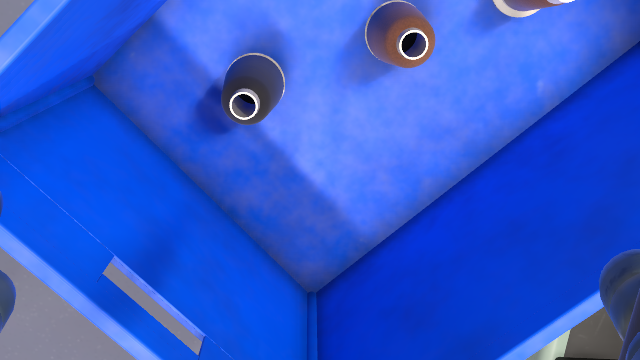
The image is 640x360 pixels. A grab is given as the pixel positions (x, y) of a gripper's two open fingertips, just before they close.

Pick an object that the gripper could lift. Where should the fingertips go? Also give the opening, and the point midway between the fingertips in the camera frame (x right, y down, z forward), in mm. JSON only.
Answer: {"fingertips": [[216, 75], [282, 109]], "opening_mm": 70, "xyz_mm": [-67, -83, 538]}

